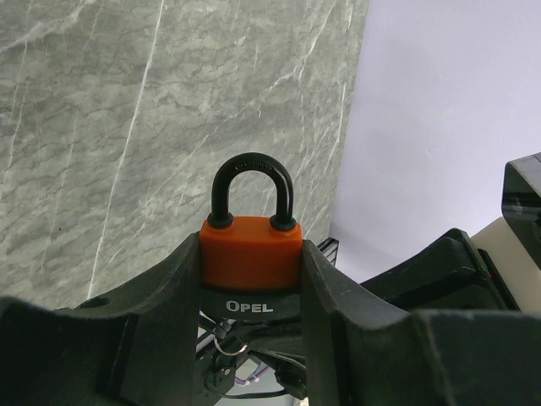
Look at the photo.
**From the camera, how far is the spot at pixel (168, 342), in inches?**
3.5 in.

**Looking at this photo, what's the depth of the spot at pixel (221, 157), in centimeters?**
Estimated at 36.2 cm.

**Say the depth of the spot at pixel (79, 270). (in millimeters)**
Approximately 268 mm.

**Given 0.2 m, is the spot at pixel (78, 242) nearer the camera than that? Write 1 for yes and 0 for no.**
0

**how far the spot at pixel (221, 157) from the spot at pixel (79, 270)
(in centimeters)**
roughly 17.5 cm

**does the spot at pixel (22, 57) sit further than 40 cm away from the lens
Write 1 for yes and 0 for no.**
0

